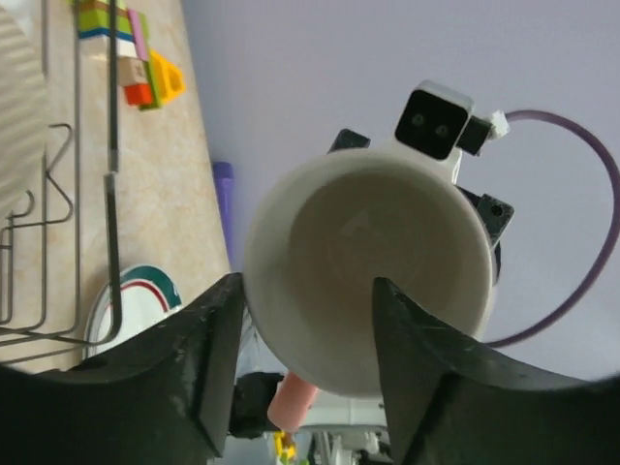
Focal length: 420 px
Input: distance camera pixel (34, 271)
(in inches) Return JSON.
Output: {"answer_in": 15.6}
Input: What's the depth to the white cup located at (343, 232) (inches)? Return JSON.
Output: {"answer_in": 6.7}
Input: Which is further off, pixel (434, 94) or pixel (583, 106)? Return JSON.
Output: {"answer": "pixel (583, 106)"}
Input: Can you tell how far pixel (483, 249) is from the camera (inches)? Return JSON.
Output: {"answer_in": 5.1}
Input: Find which of pixel (438, 306) and pixel (475, 359) lies farther from the camera. Return JSON.
Output: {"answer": "pixel (438, 306)"}
Input: How much distance separates the camera from pixel (85, 53) (inches)? Return JSON.
Output: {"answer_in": 19.5}
